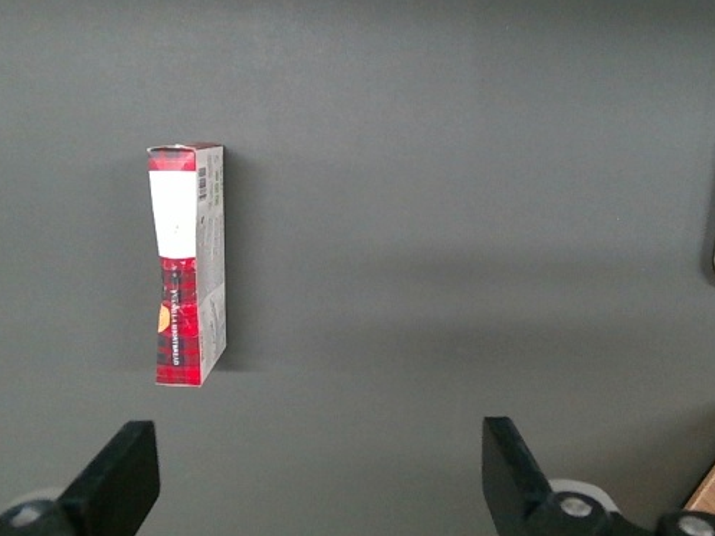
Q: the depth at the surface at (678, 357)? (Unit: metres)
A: Looks like 0.574 m.
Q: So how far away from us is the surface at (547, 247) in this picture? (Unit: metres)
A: Roughly 0.547 m.
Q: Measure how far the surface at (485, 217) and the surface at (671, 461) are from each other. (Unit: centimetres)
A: The distance is about 33.8 cm.
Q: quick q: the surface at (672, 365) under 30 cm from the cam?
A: No
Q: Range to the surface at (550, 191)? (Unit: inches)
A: Its depth is about 21.0 in.
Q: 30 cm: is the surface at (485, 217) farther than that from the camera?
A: Yes
